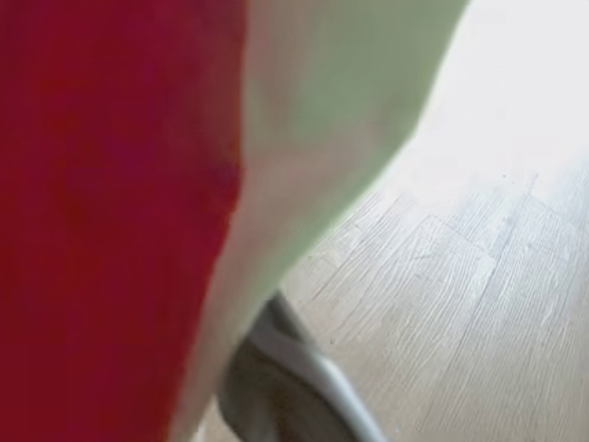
**Estimate depth: the point at (574,172). Report lengths in m. Round it. Format: JSON**
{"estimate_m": 1.8}

**Report the depth value at the point at (529,183). Report lengths in m. Round it. Format: JSON**
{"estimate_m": 1.6}

**Need depth of the point at (551,349) from the camera. Report lengths in m. Round it. Format: JSON**
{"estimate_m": 1.2}

**Say the depth of the point at (398,209). Report lengths in m. Round it. Format: JSON**
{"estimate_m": 1.3}

